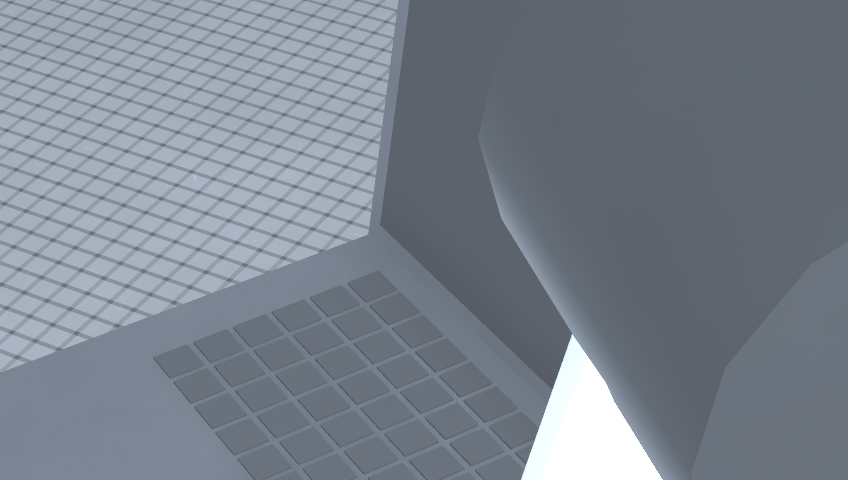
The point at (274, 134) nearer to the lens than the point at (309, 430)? Nope
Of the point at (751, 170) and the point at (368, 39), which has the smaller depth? The point at (751, 170)
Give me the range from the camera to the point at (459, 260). 948 mm
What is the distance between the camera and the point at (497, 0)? 887 mm
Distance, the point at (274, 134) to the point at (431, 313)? 178 mm
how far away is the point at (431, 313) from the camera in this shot 962 mm
